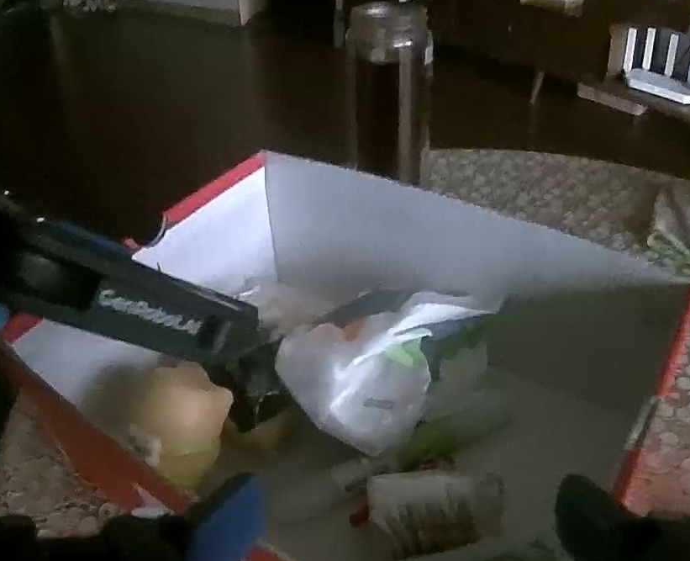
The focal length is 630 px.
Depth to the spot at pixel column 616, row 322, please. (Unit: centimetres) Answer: About 30.6 centimetres
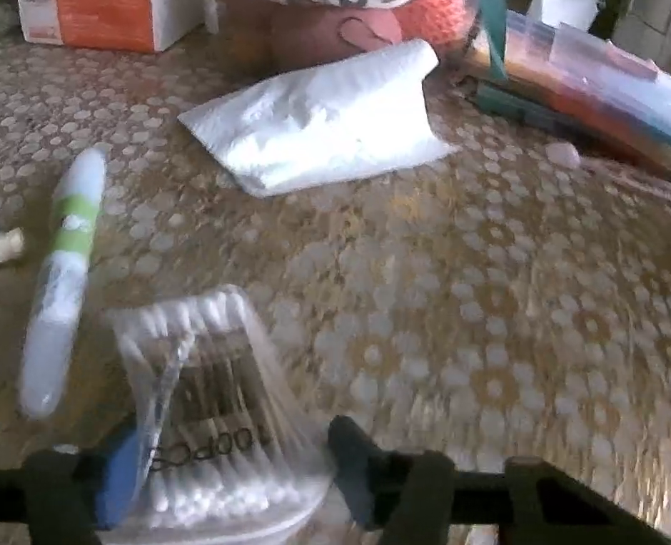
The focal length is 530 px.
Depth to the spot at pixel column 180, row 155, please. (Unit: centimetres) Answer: About 26.8 centimetres
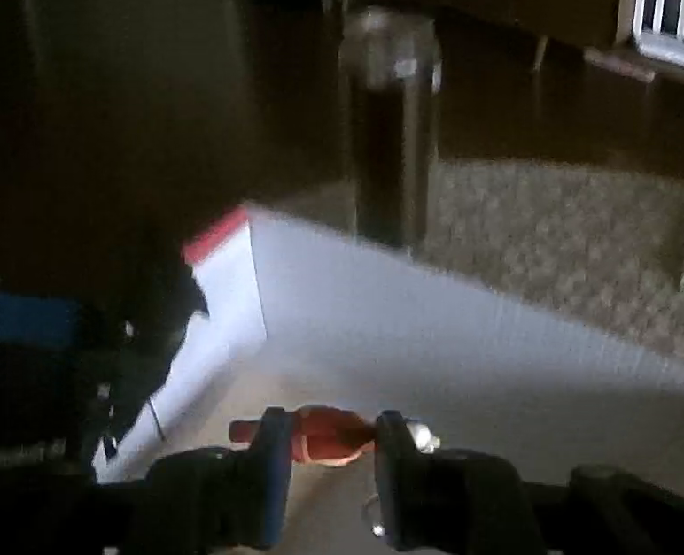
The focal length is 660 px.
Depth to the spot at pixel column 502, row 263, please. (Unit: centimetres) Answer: About 47.8 centimetres
